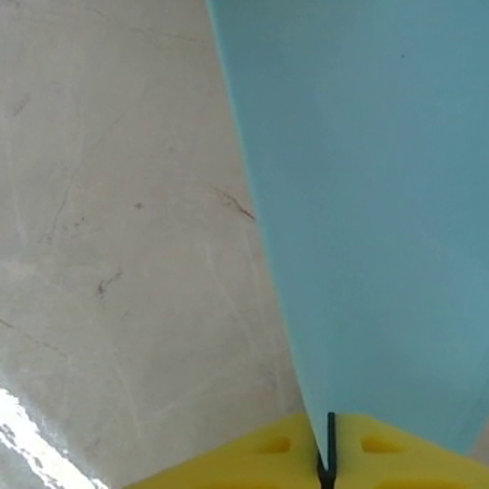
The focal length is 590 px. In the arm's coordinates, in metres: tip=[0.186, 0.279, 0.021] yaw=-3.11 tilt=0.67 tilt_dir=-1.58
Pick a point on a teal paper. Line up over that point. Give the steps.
Teal paper: pixel (434, 93)
Going straight down, the gripper lands at: (325, 434)
Offset right in the picture ≈ 0.022 m
Offset up in the picture ≈ 0.064 m
Picture right, in the arm's axes = (cos(yaw), sin(yaw)) = (cos(-3.11), sin(-3.11)) = (-1.000, -0.032)
Picture up, in the arm's axes = (-sin(yaw), cos(yaw)) = (0.032, -1.000)
Move = offset right * picture right + offset up * picture up = 0.022 * (-1.000, -0.032) + 0.064 * (0.032, -1.000) = (-0.020, -0.065) m
New position = tip + move = (0.186, 0.279) + (-0.020, -0.065) = (0.166, 0.214) m
Length of the move = sqrt((-0.020)^2 + (-0.065)^2) = 0.068 m
Lined up already (within 0.02 m)? 0.068 >= 0.02, so no
